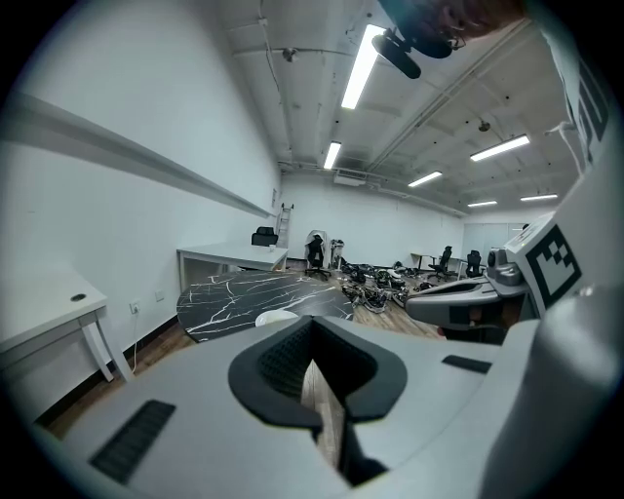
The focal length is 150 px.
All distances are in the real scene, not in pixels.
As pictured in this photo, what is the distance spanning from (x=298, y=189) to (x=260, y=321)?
4.782 m

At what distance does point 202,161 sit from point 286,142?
8.273ft

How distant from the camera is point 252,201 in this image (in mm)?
2585

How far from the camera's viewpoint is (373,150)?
130.27 inches

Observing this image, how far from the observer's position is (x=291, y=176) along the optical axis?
15.454 ft

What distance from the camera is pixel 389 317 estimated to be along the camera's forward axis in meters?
1.768

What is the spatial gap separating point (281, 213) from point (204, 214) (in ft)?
10.937

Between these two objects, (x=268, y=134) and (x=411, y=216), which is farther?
(x=411, y=216)

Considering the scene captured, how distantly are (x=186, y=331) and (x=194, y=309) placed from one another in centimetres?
13.0

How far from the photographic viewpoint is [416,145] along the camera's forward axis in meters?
2.725

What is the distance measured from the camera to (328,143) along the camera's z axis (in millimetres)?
3079

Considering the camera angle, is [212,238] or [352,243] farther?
[352,243]

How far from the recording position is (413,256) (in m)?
4.698

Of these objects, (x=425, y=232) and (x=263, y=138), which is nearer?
(x=263, y=138)

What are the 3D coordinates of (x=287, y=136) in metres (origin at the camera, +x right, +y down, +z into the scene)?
(-0.497, -2.274, 2.676)

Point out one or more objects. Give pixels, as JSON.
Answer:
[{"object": "plate", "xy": [275, 317]}]

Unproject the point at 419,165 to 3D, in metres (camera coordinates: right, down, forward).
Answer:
(3.248, -2.370, 3.472)

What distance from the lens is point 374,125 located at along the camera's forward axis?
239.0cm
